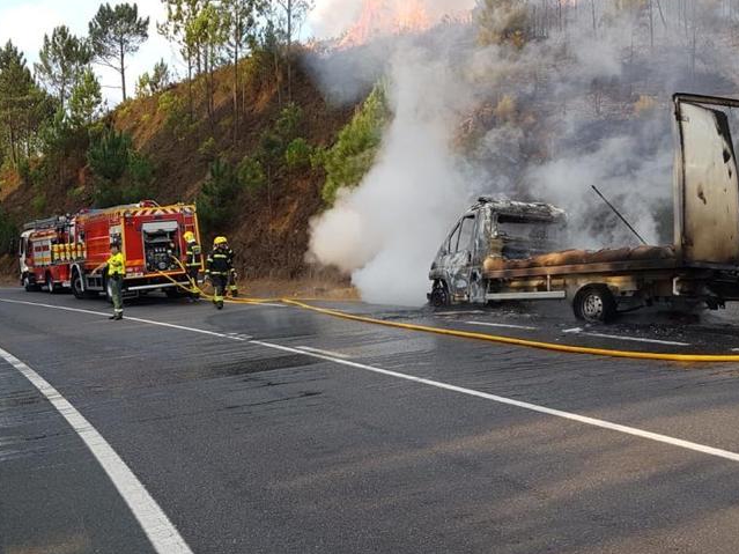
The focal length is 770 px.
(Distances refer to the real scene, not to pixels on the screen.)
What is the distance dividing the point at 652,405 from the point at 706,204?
473 cm

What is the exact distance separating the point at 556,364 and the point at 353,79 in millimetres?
28477

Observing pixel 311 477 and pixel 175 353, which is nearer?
pixel 311 477

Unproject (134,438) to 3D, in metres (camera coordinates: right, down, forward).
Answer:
(-1.80, 1.24, 5.77)

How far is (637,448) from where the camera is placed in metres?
5.00

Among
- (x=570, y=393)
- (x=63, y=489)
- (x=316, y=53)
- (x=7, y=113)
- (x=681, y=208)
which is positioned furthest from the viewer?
(x=7, y=113)

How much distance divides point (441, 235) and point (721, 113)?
446 inches

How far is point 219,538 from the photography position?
12.3 feet

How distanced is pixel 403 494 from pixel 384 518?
387 mm

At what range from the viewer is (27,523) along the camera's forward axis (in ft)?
13.3

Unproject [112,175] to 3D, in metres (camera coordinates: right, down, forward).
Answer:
(-11.64, -4.62, 34.11)

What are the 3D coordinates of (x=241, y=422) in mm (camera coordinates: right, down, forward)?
(-1044, 1184, 6180)

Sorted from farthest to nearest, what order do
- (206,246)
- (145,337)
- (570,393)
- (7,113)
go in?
1. (7,113)
2. (206,246)
3. (145,337)
4. (570,393)

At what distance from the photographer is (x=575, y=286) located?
11.8 metres

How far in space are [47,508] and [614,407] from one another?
4.20 m

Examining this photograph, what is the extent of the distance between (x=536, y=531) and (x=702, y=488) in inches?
43.2

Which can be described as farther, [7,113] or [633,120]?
[7,113]

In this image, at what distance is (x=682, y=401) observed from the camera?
6276mm

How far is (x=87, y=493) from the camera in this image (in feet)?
14.8

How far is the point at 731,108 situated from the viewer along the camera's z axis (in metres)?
10.2

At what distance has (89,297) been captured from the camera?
79.7 feet

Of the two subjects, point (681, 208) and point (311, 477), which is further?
point (681, 208)

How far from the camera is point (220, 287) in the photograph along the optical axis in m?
17.4
